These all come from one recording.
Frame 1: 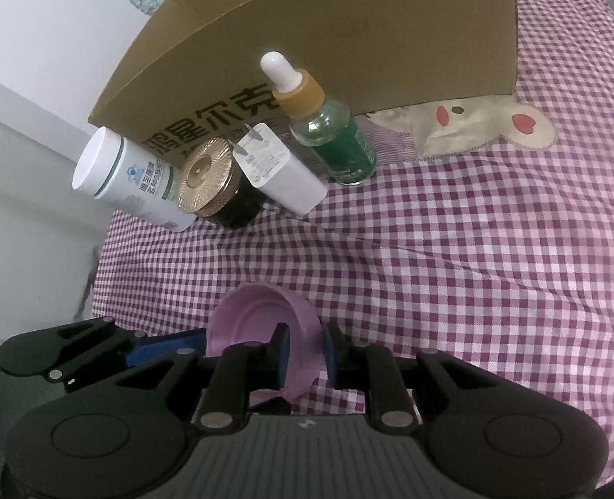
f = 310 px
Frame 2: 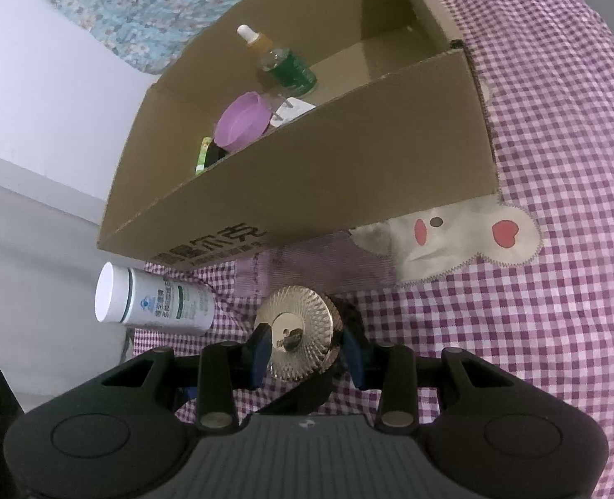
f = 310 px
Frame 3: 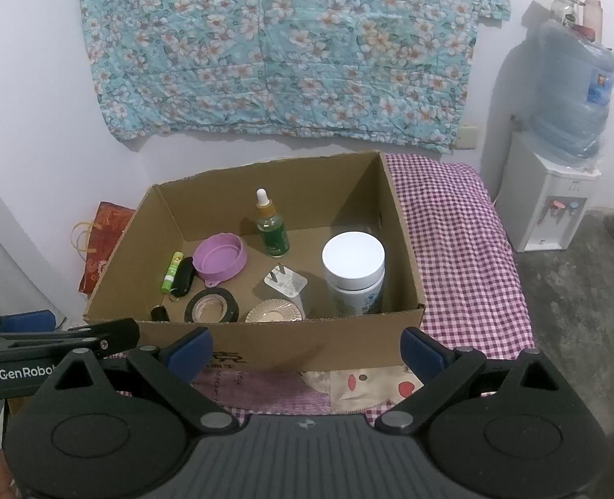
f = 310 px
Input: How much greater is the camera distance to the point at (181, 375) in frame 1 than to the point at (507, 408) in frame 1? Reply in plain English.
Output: The point at (181, 375) in frame 1 sits deeper in the scene than the point at (507, 408) in frame 1, by 2.0 cm.
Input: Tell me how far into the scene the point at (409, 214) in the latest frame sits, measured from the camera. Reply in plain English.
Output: The camera depth at the point at (409, 214) in the latest frame is 42.4 cm.
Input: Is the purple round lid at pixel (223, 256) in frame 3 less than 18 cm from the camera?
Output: nope
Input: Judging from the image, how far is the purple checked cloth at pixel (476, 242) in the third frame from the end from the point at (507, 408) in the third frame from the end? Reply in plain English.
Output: Between the purple checked cloth at pixel (476, 242) in the third frame from the end and the point at (507, 408) in the third frame from the end, the distance is 10.5 cm.
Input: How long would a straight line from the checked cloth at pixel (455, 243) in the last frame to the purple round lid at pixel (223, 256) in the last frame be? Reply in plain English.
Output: The checked cloth at pixel (455, 243) in the last frame and the purple round lid at pixel (223, 256) in the last frame sit about 30.8 cm from each other.
